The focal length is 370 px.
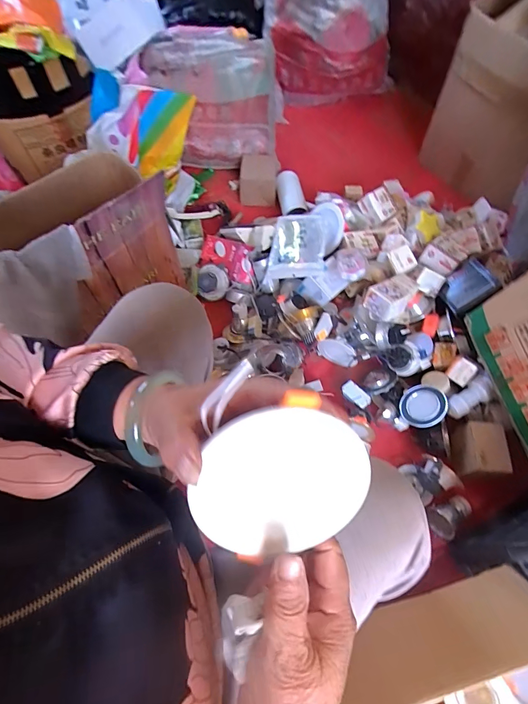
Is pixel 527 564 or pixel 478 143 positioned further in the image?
pixel 478 143

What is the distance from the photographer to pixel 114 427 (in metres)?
0.280

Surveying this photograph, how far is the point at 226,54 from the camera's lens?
3.803 ft

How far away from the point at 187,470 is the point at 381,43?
156.7cm

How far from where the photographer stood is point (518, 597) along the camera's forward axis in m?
0.505

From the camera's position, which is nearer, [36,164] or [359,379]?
[359,379]

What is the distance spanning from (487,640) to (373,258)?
77.1 centimetres

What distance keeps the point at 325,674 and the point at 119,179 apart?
91.2 centimetres

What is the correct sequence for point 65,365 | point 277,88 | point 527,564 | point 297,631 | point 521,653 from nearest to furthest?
point 297,631, point 65,365, point 521,653, point 527,564, point 277,88

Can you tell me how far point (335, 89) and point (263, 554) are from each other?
1556 mm

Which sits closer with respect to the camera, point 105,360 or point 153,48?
point 105,360

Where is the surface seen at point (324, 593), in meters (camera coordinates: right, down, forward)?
(0.037, 0.145, 0.215)

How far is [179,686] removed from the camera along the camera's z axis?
194mm

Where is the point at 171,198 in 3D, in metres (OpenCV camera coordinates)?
(-0.289, -0.478, 1.185)

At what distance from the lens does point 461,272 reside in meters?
0.875

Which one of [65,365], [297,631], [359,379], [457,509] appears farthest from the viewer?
[359,379]

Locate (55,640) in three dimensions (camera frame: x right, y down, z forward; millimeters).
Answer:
(-100, 138, 173)

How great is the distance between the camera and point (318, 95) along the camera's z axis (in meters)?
1.345

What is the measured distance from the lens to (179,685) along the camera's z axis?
0.638 ft

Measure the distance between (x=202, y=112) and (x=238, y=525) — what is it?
3.927 feet

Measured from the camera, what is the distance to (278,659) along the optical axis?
18.7 centimetres

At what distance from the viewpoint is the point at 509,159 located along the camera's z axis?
3.512ft

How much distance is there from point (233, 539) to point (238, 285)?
2.801ft
